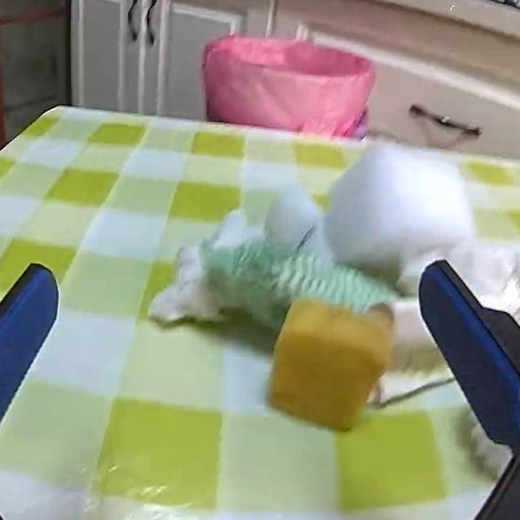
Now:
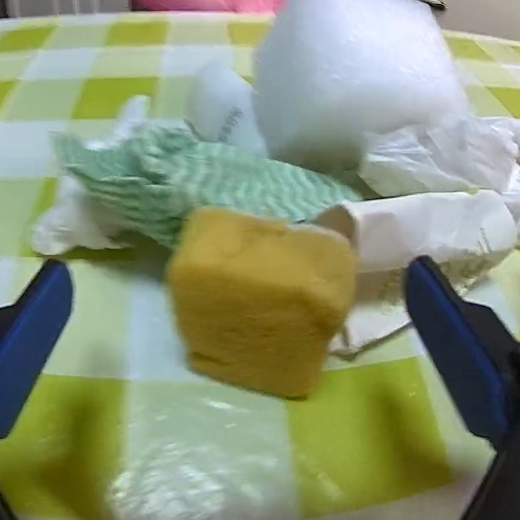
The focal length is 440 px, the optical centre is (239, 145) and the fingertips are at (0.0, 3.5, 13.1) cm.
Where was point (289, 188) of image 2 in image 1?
[352, 287]
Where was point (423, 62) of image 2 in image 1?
[450, 207]
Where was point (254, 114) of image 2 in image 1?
[324, 233]
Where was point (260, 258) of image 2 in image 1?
[339, 328]
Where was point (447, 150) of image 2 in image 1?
[460, 268]
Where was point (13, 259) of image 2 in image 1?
[133, 320]
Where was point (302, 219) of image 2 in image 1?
[360, 308]
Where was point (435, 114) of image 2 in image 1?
[454, 243]
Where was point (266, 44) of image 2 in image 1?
[342, 186]
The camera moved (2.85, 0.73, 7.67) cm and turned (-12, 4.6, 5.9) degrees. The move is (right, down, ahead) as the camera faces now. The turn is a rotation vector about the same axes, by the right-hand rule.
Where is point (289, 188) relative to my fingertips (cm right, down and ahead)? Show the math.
Same point in image 1: (352, 287)
Lens distortion: too large to triangulate
Estimated depth: about 15.5 cm
Right of the camera = (x - centre x) * depth / focal length = (289 - 239) * 15.5 / 440 = 1.8 cm
Down from the camera = (y - centre y) * depth / focal length = (188 - 145) * 15.5 / 440 = 1.5 cm
Offset = (right, down, depth) - fingertips = (1.8, 1.5, 15.5) - (0.0, 3.5, 13.1) = (1.8, -2.0, 2.4) cm
Between the fingers? no
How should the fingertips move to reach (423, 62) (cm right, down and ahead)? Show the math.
Same point in image 1: (450, 207)
Lens distortion: too large to triangulate
Estimated depth: about 15.9 cm
Right of the camera: about 7.2 cm
Down from the camera: about -3.2 cm
Offset = (right, down, depth) - fingertips = (7.2, -3.2, 15.9) - (0.0, 3.5, 13.1) = (7.2, -6.7, 2.8) cm
Between the fingers? no
